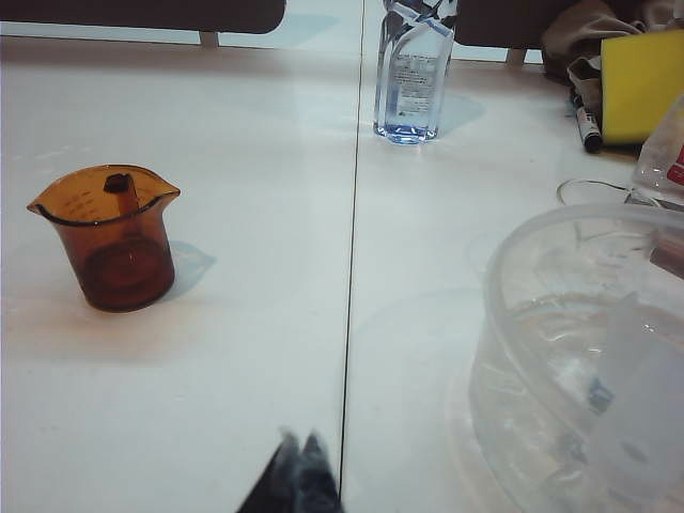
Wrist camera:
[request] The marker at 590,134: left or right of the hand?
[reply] Right
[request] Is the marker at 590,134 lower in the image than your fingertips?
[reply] No
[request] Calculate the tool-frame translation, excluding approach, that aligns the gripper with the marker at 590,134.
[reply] Right 8.5 inches; down 2.1 inches
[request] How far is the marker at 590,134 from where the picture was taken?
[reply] 17.0 inches
